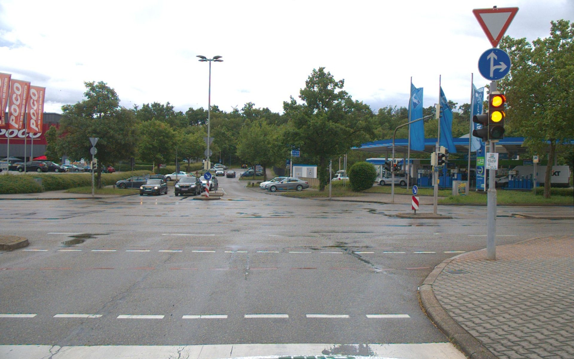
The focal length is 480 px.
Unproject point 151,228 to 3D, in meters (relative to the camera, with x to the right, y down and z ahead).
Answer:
(-4.31, 1.52, 14.83)

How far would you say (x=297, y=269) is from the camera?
8.44m

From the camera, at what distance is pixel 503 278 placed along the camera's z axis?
7.27m

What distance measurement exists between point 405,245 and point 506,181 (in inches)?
1859

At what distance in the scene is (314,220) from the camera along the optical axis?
62.4 ft

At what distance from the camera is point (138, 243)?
1151 centimetres

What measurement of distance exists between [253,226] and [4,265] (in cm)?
818

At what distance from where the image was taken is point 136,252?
10092 mm

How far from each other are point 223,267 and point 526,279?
487 centimetres

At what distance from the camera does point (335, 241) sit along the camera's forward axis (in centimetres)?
1227

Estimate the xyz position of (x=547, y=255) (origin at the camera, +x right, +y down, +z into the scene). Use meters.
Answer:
(5.07, 1.48, 9.55)

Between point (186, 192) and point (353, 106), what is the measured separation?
16528 millimetres

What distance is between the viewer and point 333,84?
46120 mm

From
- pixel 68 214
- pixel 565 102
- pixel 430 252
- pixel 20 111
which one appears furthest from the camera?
pixel 20 111

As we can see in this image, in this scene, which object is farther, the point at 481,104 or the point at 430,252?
the point at 481,104

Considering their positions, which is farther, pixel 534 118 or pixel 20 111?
pixel 20 111

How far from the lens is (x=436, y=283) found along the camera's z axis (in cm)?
707

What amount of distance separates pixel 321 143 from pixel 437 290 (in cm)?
3706

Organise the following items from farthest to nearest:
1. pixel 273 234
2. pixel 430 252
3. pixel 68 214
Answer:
pixel 68 214, pixel 273 234, pixel 430 252

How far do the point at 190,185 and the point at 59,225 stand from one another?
26376 mm

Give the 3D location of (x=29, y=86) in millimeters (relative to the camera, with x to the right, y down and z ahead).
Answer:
(-22636, -7462, 41681)

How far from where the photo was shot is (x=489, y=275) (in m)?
7.55

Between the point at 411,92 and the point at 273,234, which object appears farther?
the point at 411,92
